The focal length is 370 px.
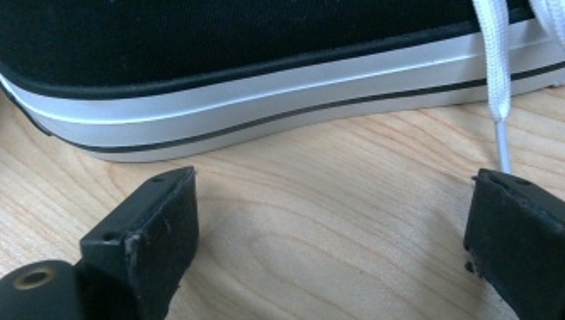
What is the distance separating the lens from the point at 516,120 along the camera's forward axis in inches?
5.41

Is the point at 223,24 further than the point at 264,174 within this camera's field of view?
No

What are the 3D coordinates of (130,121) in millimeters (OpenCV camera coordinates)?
(-48, -12, 119)

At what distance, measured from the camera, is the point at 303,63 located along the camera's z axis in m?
0.12

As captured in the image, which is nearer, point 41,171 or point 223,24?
point 223,24

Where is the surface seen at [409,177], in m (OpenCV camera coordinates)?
(0.048, 0.007, 0.139)

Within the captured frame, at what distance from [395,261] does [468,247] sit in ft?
0.11

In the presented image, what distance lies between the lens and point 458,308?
0.386 ft

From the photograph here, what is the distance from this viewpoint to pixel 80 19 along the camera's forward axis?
0.10 meters

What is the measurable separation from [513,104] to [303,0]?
0.09 m

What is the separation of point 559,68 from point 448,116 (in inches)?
1.56

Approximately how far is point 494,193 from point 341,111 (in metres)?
0.07

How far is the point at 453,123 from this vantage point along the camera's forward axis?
148 millimetres

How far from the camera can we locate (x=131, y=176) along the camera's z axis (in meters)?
0.15

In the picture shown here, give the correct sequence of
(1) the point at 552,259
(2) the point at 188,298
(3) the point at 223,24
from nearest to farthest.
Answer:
(1) the point at 552,259 → (3) the point at 223,24 → (2) the point at 188,298

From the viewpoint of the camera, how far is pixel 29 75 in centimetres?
11.6

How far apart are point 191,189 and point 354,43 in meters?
0.07

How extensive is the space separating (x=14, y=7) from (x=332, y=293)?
0.12 m

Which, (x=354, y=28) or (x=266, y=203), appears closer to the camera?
(x=354, y=28)

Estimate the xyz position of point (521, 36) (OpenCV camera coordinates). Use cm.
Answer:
(7.4, -3.8, 11.2)

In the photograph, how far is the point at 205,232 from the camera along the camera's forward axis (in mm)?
135

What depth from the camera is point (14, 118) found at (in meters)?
0.17

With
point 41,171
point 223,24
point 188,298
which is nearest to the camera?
point 223,24
